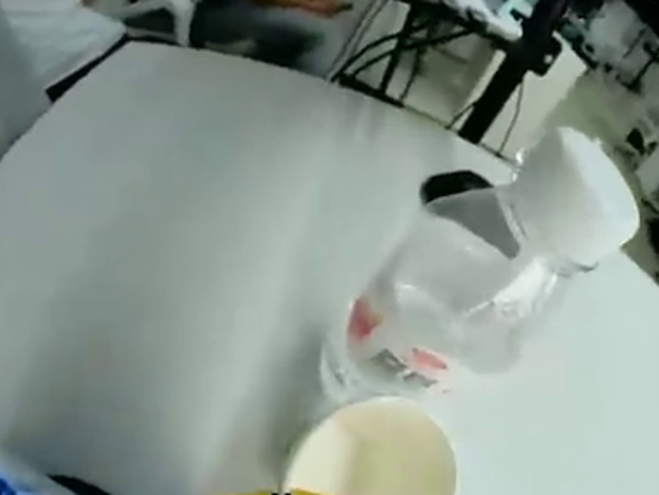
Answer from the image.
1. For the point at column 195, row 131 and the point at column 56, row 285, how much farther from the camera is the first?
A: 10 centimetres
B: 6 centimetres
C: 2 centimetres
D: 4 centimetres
A
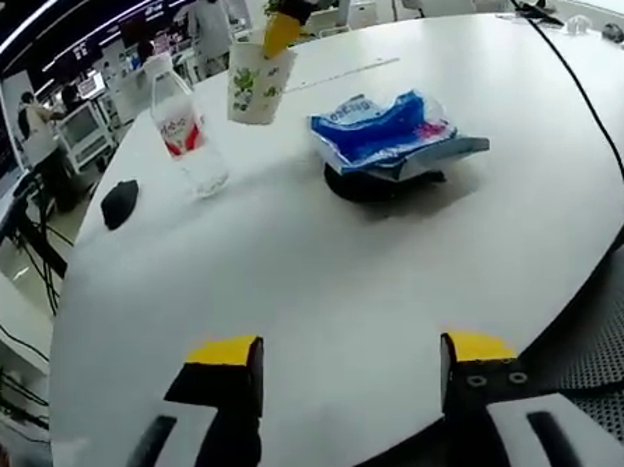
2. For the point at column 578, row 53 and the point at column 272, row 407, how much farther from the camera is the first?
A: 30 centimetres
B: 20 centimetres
A
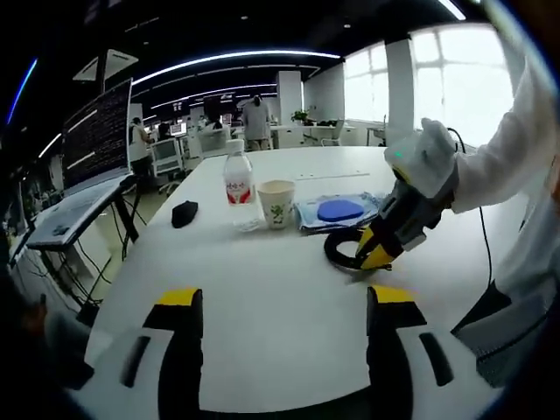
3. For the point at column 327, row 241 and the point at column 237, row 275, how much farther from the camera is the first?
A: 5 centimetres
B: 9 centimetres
A
